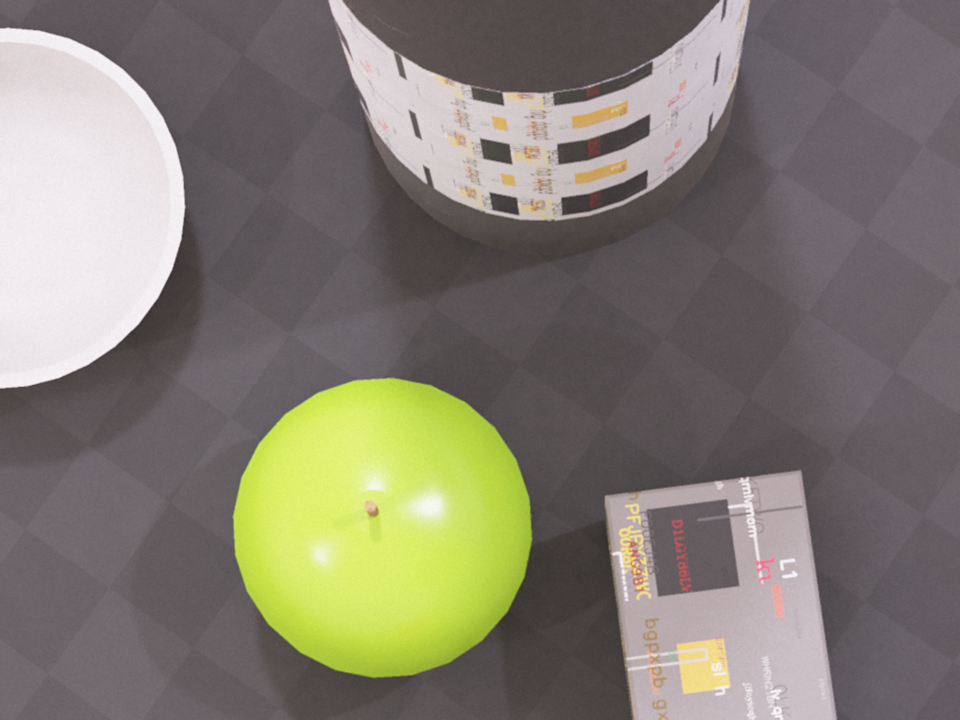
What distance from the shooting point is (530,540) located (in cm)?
72.4

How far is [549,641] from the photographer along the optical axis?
2.465 ft

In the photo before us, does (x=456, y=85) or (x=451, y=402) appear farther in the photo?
(x=451, y=402)

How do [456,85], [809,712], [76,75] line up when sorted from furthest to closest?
[76,75] → [809,712] → [456,85]

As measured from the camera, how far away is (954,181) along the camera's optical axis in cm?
76.5

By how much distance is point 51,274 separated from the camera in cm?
76.6

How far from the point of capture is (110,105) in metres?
0.76

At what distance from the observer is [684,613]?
707mm

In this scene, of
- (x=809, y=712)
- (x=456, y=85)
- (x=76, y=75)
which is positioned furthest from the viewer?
(x=76, y=75)

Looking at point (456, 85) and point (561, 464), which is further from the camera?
point (561, 464)

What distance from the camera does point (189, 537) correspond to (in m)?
0.76

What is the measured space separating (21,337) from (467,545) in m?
0.13

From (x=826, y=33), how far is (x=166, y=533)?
192mm

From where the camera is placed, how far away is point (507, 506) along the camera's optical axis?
71.0 centimetres

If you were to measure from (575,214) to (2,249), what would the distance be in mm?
139

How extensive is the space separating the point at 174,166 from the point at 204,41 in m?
0.05

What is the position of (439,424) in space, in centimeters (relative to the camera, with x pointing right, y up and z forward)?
(-0.9, -1.4, 70.8)

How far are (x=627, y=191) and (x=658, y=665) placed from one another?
0.335ft

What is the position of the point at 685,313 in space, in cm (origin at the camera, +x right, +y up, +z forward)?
(4.7, 1.1, 76.2)

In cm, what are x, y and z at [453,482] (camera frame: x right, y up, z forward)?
(-0.6, -2.6, 70.2)

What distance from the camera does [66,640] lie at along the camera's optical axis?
756mm

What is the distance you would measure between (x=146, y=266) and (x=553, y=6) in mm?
220
